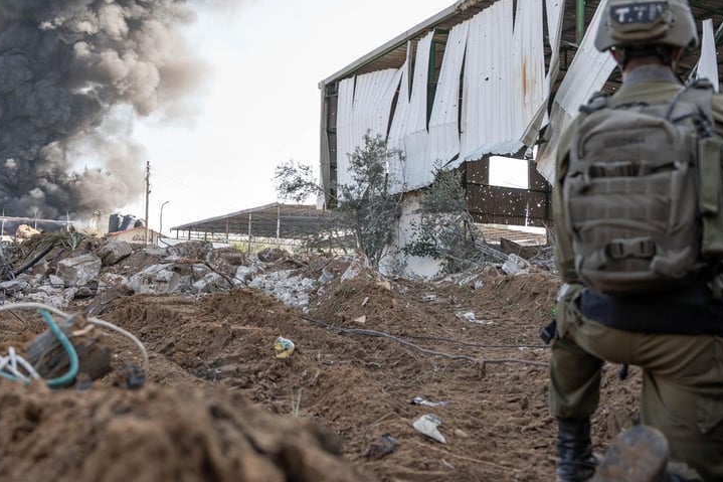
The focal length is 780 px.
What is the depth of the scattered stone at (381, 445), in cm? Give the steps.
Opposite edges: (363, 457), (397, 439)
Actual span: about 16.8 cm
Apparent span = sqrt((397 - 363)^2 + (457 - 439)^2) = 38 px
Distance = focal length * actual span / apparent span = 780 * 16.8 / 38 = 344.8 cm
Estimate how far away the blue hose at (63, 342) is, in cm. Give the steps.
Opposite edges: (51, 312), (57, 387)
Actual span: about 24.1 cm
Apparent span = sqrt((57 - 51)^2 + (387 - 312)^2) = 75 px
Distance = focal length * actual span / apparent span = 780 * 24.1 / 75 = 250.6 cm
